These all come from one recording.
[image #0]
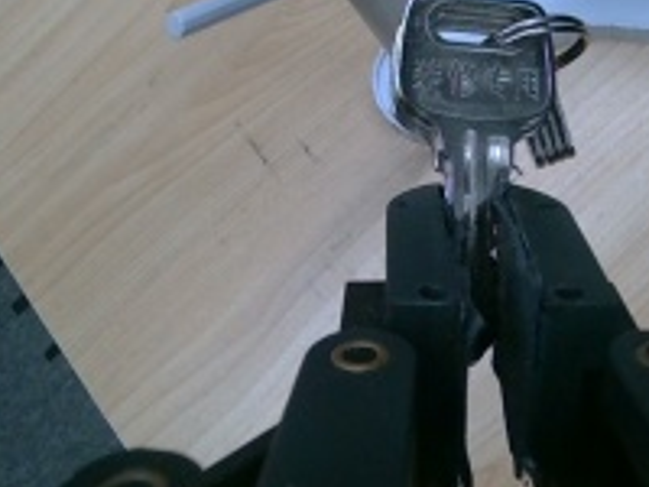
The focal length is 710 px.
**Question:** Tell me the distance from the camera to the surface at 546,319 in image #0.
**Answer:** around 7.6 cm

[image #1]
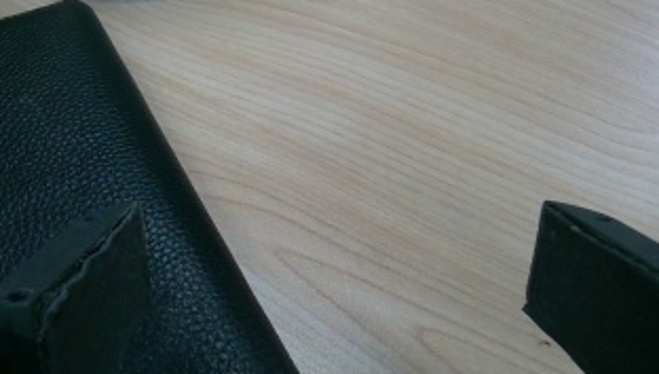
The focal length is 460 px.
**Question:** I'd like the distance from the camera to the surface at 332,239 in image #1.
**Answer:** around 15.3 cm

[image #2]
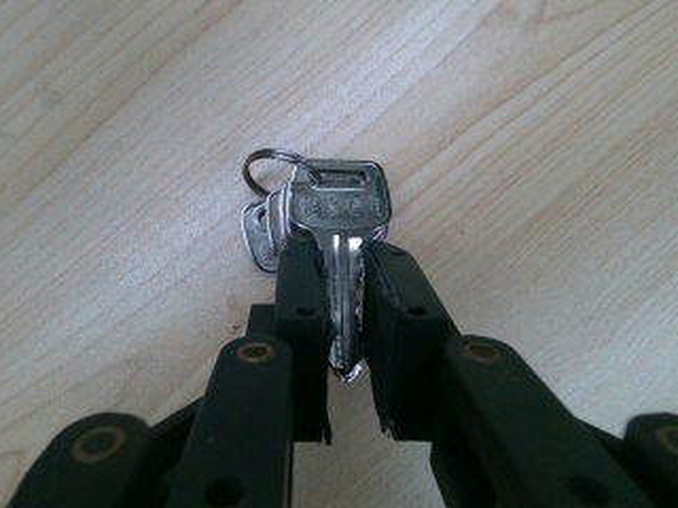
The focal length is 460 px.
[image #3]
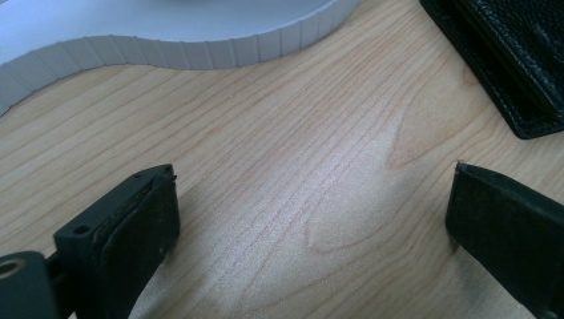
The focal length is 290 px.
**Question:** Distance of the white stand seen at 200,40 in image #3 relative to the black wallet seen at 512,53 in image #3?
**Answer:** around 12.1 cm

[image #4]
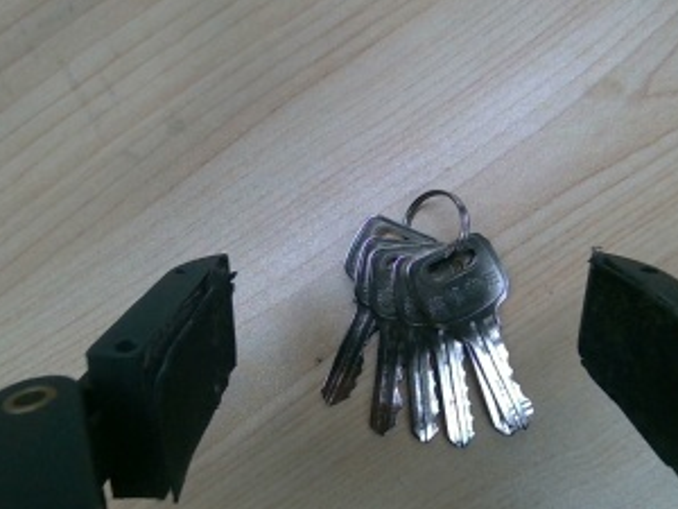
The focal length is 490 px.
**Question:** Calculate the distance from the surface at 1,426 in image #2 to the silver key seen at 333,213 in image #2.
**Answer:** around 10.7 cm

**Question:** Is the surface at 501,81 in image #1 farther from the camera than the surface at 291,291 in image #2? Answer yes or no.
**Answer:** yes

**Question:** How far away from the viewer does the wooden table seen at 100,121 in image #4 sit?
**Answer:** around 15.0 cm

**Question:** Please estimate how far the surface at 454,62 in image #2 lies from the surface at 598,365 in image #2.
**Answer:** around 8.8 cm

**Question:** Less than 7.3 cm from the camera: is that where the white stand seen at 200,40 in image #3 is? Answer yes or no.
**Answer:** no

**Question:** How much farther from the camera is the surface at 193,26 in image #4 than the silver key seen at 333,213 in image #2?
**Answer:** 5.3 cm

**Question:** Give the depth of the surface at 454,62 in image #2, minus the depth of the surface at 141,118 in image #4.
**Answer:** -2.2 cm

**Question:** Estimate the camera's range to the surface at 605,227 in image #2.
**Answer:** around 12.8 cm

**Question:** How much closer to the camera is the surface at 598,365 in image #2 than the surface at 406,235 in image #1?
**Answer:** 3.0 cm

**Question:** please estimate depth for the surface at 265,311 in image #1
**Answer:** around 13.5 cm

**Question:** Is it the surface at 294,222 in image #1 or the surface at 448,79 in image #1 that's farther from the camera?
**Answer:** the surface at 448,79 in image #1

